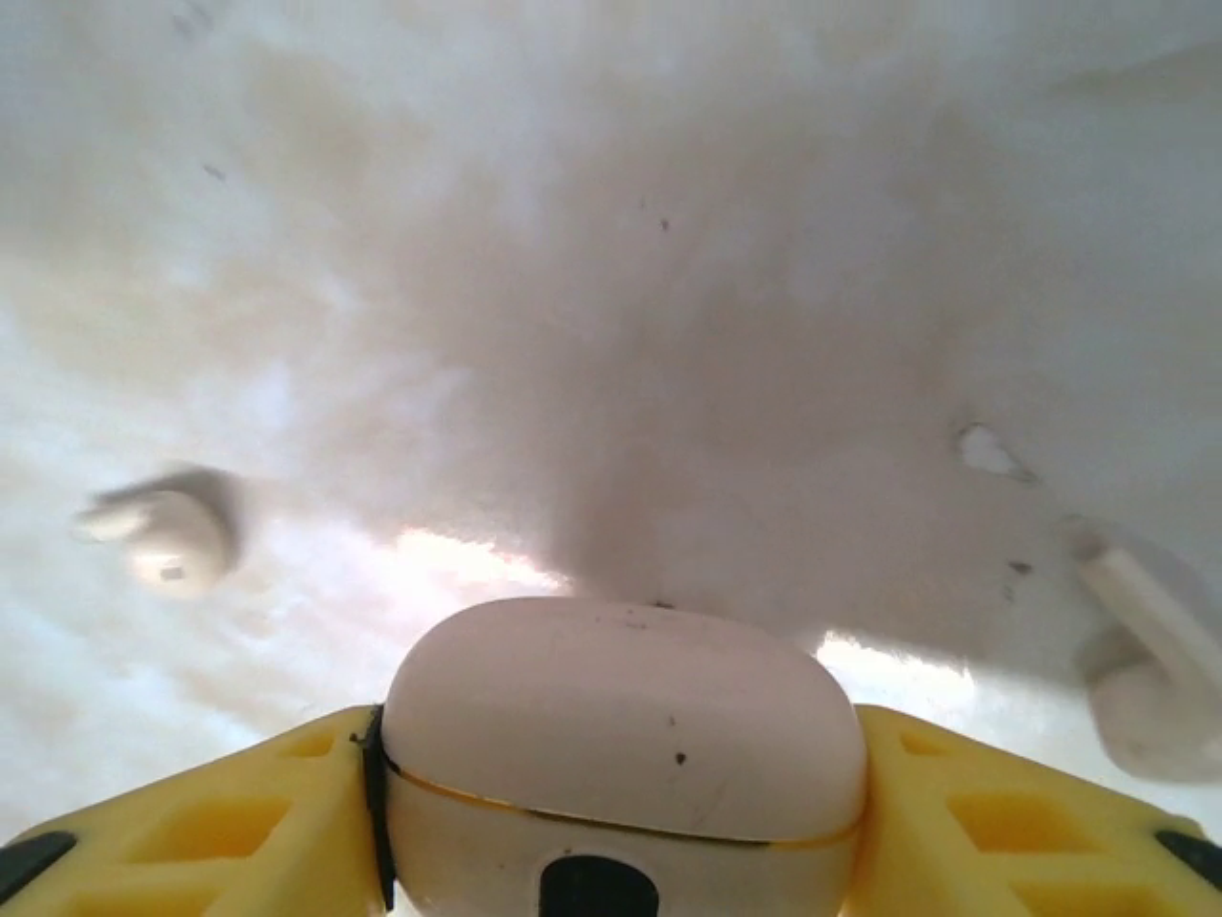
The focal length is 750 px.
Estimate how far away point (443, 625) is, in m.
0.09
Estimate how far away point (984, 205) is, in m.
0.09
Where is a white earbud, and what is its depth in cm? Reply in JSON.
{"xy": [180, 549], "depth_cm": 12.9}
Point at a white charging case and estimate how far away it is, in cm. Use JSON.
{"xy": [596, 755], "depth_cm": 7.1}
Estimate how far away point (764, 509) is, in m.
0.11
